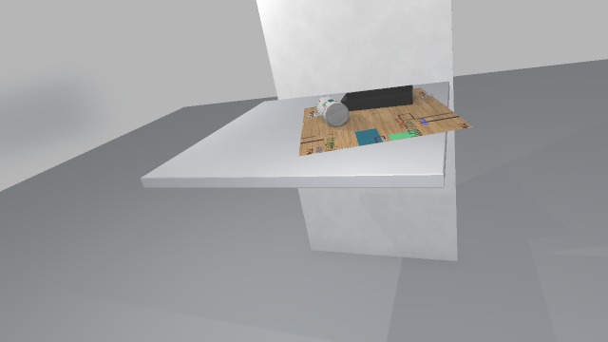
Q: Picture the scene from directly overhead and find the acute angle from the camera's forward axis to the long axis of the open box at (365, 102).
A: 68 degrees.
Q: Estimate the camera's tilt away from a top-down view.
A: 67 degrees.
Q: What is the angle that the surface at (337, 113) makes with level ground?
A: 90 degrees.
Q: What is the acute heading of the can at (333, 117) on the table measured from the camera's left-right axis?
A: 79 degrees.
